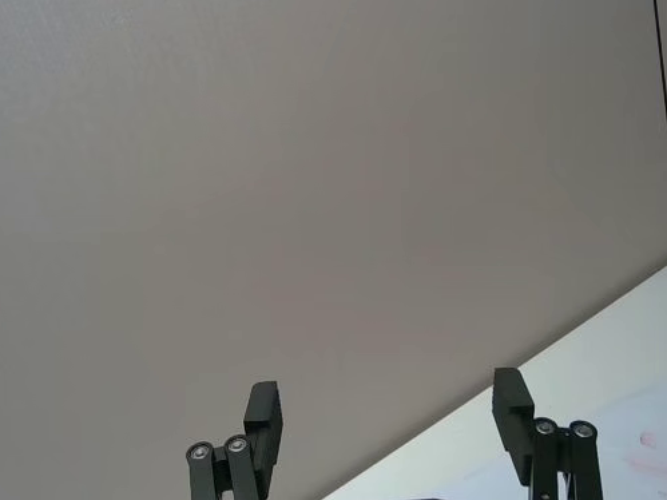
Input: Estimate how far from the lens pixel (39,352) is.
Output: ~310 mm.
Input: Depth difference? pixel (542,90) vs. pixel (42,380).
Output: ~111 mm.
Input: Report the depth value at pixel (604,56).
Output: ~448 mm.
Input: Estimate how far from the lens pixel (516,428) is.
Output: ~139 mm.
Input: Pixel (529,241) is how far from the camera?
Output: ~454 mm.
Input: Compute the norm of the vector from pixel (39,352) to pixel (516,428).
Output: ~276 mm.
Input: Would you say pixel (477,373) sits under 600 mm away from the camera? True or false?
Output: True.
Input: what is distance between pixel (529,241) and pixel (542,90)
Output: ~129 mm.
